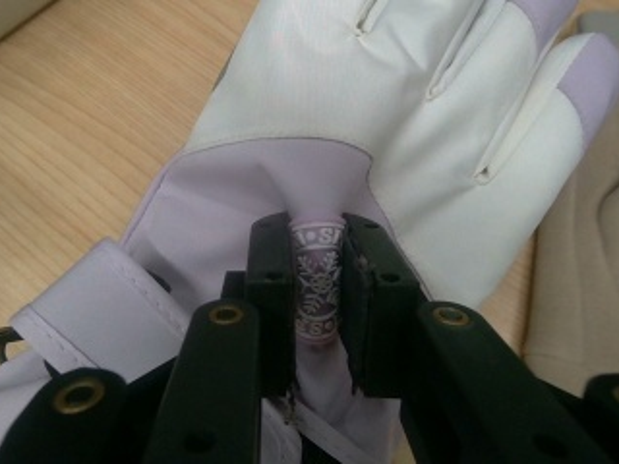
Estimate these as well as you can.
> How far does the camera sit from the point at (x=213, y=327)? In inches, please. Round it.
Depth: 3 inches.
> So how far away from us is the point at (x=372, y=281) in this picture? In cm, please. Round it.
8 centimetres, roughly.
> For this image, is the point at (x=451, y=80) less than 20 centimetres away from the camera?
yes
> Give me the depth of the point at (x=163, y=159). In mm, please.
The camera is 197 millimetres from the point at (x=163, y=159).
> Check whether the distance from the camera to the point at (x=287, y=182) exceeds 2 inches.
yes
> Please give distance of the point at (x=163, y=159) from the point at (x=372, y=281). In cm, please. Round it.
Around 15 centimetres.
